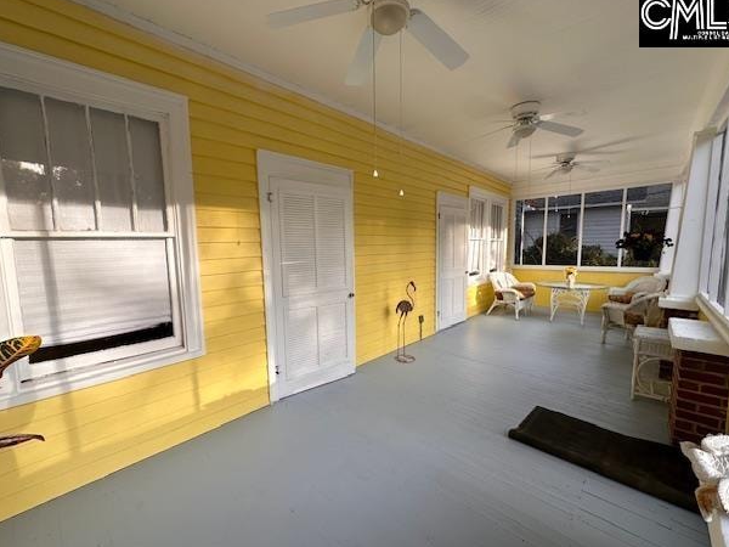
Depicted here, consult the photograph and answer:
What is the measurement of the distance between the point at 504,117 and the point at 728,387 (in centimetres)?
297

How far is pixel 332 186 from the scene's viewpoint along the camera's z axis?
10.6 ft

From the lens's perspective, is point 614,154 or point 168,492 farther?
point 614,154

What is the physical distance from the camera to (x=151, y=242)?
7.25 feet

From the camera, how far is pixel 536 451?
216cm

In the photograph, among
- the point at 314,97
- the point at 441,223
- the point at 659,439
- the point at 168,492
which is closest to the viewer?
the point at 168,492

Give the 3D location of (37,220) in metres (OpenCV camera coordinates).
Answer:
(-1.81, -0.29, 1.81)

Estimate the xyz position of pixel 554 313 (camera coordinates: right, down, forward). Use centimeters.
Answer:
(363, 76, 611)

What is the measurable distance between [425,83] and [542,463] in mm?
3046

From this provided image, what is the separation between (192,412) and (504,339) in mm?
4000

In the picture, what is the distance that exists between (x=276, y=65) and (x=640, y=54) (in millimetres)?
2708

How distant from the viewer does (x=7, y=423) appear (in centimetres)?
170

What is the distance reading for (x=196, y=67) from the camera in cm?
231

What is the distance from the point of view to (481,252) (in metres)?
6.14

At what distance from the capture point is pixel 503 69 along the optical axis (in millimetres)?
2610

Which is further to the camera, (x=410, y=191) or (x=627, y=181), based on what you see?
(x=627, y=181)

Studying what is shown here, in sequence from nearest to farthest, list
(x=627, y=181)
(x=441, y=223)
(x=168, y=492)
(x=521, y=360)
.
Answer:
1. (x=168, y=492)
2. (x=521, y=360)
3. (x=441, y=223)
4. (x=627, y=181)

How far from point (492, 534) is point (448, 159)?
4.61 metres

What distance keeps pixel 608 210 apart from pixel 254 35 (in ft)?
23.1

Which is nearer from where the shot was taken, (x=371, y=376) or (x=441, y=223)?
(x=371, y=376)

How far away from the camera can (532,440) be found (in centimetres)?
222

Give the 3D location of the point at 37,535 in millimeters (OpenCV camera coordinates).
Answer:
(-1630, 1306, 1607)

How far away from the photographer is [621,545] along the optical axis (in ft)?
4.89
